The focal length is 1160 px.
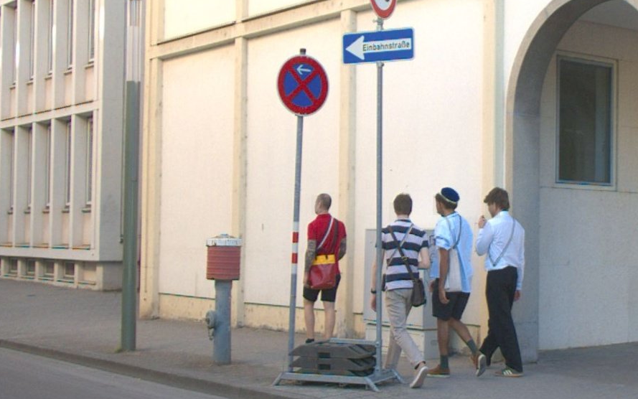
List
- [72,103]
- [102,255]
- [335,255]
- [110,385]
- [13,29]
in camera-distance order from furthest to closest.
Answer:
[13,29]
[72,103]
[102,255]
[335,255]
[110,385]

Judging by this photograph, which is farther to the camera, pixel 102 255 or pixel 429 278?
pixel 102 255

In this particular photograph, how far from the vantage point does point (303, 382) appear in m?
11.4

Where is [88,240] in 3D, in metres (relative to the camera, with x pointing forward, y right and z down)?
(27.86, -5.37, 0.91)

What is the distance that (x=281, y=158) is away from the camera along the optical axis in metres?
16.5

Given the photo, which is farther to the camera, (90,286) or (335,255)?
(90,286)

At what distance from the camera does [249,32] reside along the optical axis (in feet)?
56.2

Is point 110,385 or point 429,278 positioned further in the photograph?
point 110,385

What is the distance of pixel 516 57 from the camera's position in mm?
12478

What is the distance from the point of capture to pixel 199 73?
733 inches

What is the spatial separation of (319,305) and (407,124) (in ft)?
7.66

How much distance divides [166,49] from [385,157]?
618cm

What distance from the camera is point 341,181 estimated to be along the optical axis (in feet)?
49.9

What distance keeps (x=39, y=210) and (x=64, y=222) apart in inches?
53.4

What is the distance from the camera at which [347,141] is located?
586 inches

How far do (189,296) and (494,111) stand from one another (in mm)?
7716

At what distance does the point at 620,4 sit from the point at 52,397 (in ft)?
23.8

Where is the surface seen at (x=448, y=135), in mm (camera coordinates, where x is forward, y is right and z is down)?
(13426, 1502, -707)

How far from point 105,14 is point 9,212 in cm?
792

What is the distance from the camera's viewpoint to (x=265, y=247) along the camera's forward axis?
16817 mm

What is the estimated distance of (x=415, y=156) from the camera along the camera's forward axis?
45.6ft

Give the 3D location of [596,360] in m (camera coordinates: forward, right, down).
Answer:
(12.38, 3.01, 1.68)

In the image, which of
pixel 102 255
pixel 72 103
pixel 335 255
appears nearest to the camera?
pixel 335 255
